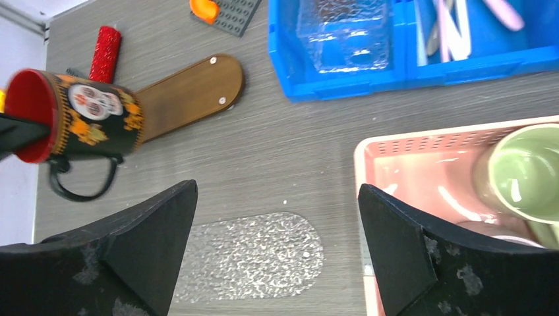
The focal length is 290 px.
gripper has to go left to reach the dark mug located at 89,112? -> yep
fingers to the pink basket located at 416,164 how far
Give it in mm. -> 276 mm
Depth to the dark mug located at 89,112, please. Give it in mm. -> 328 mm
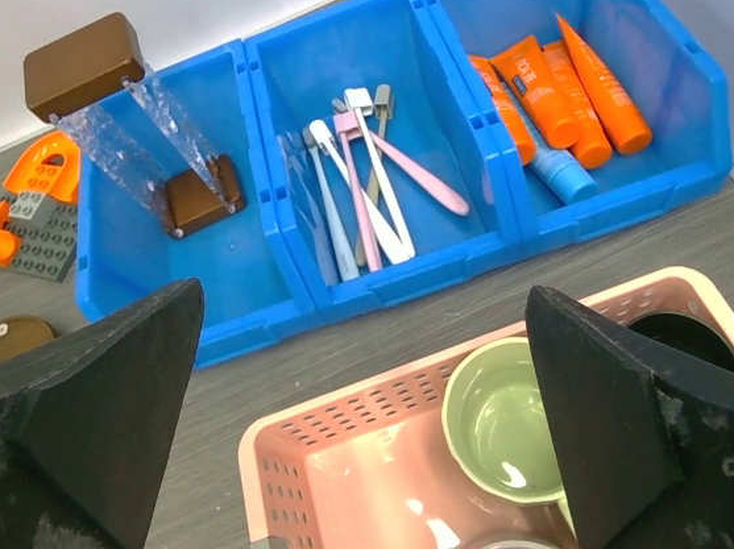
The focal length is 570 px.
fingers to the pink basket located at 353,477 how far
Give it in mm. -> 288 mm
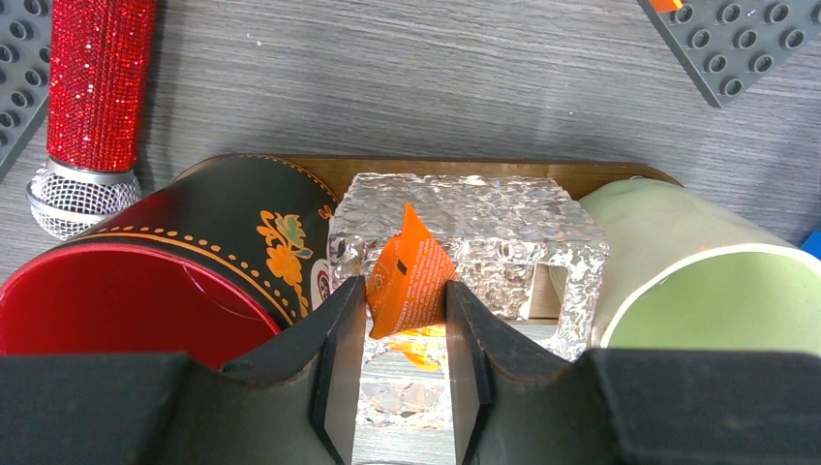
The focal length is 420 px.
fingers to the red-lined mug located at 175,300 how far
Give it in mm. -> 143 mm
